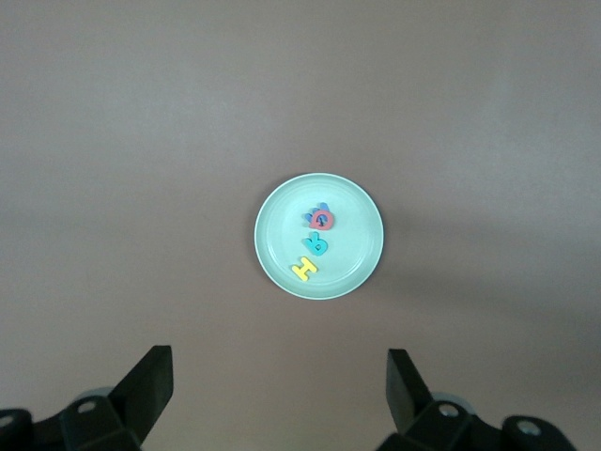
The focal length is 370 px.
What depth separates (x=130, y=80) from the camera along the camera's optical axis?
548 millimetres

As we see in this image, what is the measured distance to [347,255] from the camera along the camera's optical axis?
1.932 feet

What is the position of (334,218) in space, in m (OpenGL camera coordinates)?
(0.050, 0.018, -0.580)

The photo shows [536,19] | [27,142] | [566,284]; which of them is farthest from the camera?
[566,284]

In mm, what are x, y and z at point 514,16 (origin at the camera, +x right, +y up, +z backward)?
(310, 313, -530)

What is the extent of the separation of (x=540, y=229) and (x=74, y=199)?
75.4 centimetres

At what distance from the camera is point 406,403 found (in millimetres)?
121

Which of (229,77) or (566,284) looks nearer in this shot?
(229,77)

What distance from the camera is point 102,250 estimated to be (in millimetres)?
596

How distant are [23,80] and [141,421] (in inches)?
25.02

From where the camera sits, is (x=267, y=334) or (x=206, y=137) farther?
(x=267, y=334)

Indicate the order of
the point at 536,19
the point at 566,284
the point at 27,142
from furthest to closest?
the point at 566,284 > the point at 27,142 > the point at 536,19

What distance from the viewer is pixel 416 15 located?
1.741ft

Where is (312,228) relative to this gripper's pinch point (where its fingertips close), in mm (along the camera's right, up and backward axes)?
(24, 64, -418)

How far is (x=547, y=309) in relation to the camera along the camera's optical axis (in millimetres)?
610

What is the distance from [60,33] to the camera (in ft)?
1.763

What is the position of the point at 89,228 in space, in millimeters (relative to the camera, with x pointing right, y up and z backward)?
(-348, 1, -589)

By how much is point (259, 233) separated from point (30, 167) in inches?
14.93

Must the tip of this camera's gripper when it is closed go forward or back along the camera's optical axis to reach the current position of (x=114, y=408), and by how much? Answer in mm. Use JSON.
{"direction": "back", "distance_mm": 53}

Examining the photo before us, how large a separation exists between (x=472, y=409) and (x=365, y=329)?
0.814 ft

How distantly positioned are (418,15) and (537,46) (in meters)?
0.185

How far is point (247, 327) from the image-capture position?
0.618m

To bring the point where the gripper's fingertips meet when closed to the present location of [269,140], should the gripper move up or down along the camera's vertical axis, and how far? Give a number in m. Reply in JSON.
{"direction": "up", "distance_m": 0.200}

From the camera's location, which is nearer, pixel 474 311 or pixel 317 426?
pixel 474 311

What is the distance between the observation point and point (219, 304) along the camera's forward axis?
611 millimetres

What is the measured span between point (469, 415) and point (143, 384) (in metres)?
0.105

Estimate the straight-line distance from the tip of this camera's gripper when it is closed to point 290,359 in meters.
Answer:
0.491
